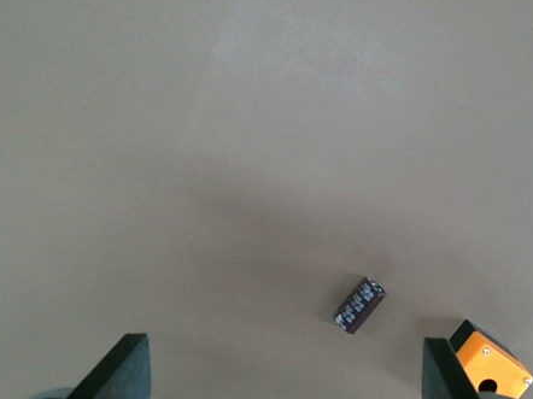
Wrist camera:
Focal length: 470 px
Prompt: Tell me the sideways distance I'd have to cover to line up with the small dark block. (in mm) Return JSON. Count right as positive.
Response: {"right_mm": 59}

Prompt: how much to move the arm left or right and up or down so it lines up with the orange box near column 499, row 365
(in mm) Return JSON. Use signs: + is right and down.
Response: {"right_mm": 206, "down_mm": 180}

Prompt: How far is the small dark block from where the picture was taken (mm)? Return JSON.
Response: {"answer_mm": 523}

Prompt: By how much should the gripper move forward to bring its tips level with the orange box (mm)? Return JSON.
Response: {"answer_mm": 316}

